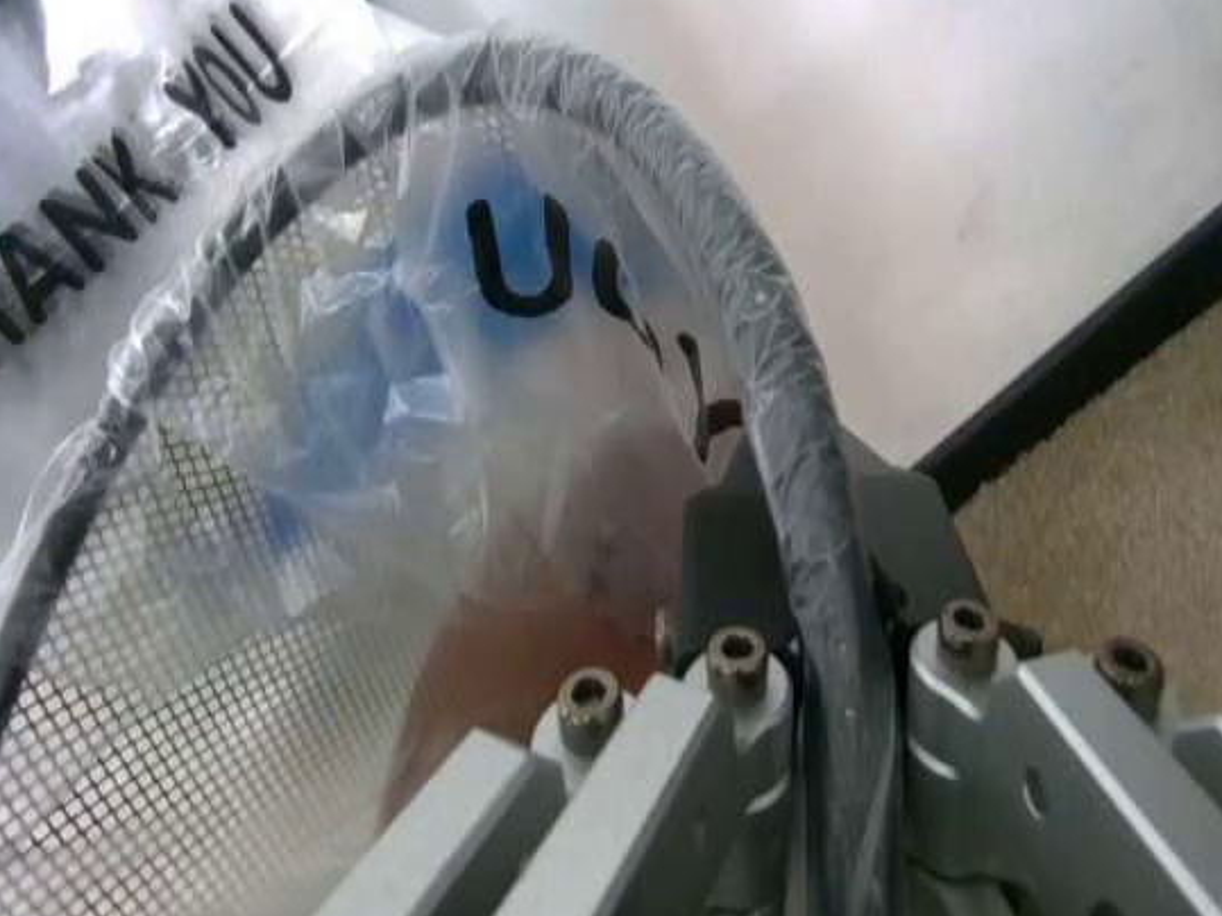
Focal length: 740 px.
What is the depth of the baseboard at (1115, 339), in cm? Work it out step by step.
True span ≈ 4.5 cm
Endpoints: (1093, 313), (1135, 361)
Span in the image = √((1135 − 1093)² + (361 − 313)²) = 64 px
Depth = focal length × true span / span in the image = 740 × 4.5 / 64 = 52.0 cm
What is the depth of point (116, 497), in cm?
18.4
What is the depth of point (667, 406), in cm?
17.0
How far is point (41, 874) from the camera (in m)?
0.18
